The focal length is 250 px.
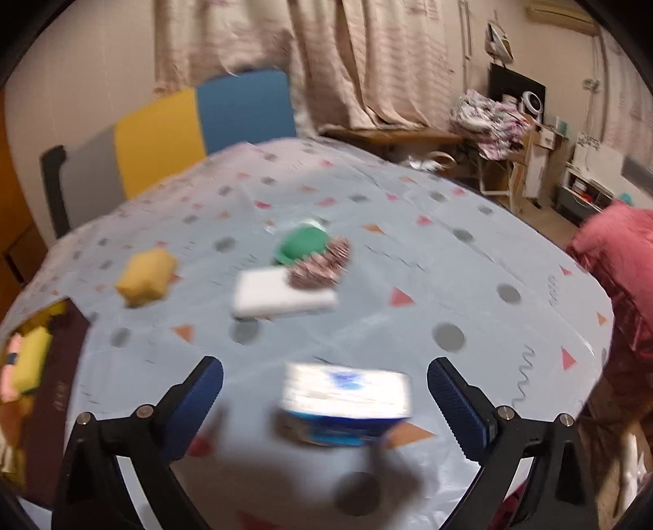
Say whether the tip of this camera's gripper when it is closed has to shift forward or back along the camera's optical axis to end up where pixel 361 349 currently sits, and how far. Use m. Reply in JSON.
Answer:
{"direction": "forward", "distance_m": 0.074}

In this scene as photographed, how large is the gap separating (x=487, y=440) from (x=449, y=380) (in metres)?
0.033

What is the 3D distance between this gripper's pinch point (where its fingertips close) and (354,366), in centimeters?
7.3

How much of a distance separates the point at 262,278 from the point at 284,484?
0.631 ft

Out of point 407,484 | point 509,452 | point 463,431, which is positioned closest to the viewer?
point 509,452

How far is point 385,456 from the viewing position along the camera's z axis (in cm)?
13.5

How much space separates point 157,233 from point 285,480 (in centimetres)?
48.0

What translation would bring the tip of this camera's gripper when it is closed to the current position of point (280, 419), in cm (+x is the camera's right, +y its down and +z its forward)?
(-3.3, 6.2, 3.3)

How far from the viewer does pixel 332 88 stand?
2.758ft

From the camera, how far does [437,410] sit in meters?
0.155

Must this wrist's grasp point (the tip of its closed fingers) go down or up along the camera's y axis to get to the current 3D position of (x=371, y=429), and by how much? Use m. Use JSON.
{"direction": "down", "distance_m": 0.040}

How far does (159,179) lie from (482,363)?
3.650 feet

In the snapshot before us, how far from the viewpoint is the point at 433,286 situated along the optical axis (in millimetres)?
251

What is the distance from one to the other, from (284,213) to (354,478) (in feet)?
1.226

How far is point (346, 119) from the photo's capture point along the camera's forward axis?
0.934 metres

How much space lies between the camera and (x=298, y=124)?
1030 mm

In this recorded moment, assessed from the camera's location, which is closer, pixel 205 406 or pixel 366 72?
pixel 205 406

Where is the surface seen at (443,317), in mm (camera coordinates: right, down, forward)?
(112, 31, 219)

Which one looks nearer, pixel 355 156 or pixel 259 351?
pixel 259 351

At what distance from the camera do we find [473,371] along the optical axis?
0.569 feet

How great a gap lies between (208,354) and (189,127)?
94.6 centimetres

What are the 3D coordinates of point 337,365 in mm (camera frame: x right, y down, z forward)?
(10, 65, 194)

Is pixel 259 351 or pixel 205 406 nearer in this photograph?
pixel 205 406

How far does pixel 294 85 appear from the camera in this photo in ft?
2.857

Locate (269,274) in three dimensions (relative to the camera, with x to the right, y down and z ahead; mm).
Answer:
(-57, -10, 258)

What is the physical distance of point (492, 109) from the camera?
0.956 m

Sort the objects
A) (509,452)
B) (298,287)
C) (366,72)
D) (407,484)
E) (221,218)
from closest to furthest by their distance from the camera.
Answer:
1. (509,452)
2. (407,484)
3. (298,287)
4. (221,218)
5. (366,72)
